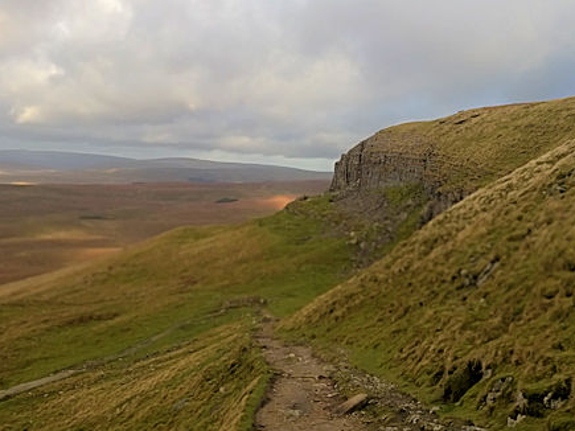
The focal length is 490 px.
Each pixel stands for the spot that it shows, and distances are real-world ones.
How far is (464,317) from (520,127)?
62627 millimetres

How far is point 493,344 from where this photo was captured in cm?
2282

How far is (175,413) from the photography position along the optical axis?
2885 cm

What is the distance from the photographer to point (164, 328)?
6370cm

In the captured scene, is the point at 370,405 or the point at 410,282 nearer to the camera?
the point at 370,405

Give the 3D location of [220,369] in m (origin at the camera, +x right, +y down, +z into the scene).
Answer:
(-4.61, 10.20, 33.06)

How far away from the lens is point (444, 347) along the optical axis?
85.1 ft

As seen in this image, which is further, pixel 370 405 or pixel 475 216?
pixel 475 216

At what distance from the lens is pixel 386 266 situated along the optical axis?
44.9 metres

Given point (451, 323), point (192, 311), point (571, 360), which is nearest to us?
point (571, 360)

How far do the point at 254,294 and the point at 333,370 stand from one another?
143ft

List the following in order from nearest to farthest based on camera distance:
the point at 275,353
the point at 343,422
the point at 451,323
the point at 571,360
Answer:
the point at 571,360
the point at 343,422
the point at 451,323
the point at 275,353

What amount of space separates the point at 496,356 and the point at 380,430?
5.97m

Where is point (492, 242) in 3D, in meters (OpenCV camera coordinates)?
(13.26, 1.69, 33.22)

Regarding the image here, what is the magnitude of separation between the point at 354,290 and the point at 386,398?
19.6m

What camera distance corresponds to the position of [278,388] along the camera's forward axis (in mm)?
27109

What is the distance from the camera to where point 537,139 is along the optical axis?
73442mm

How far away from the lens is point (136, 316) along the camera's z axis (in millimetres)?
70846

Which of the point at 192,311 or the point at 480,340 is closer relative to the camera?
the point at 480,340

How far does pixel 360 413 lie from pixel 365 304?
16905 mm

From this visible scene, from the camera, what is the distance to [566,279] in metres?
23.2

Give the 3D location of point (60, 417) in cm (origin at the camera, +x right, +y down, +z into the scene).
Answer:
(-1802, 1583, 3838)

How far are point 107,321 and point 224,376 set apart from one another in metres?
46.1
